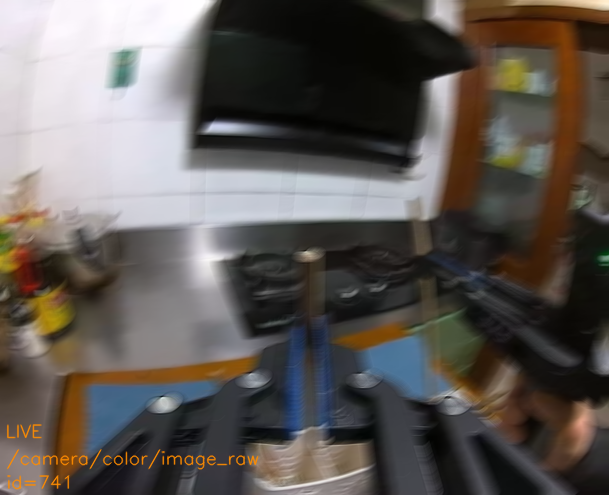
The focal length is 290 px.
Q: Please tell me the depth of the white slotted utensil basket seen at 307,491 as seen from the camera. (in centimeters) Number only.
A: 20.4
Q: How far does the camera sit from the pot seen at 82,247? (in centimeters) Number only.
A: 54.4
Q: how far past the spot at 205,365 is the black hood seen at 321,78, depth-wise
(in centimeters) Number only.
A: 33.4
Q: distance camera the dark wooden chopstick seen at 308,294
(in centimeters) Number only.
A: 10.6
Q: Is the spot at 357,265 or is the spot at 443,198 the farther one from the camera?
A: spot at 443,198
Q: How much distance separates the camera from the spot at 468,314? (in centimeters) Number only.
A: 14.9
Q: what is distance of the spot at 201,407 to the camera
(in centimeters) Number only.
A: 7.2
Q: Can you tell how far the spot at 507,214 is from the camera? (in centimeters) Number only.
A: 109.9
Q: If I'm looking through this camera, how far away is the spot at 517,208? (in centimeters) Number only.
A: 104.1
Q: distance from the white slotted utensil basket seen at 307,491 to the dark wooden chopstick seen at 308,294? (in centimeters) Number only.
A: 23.7
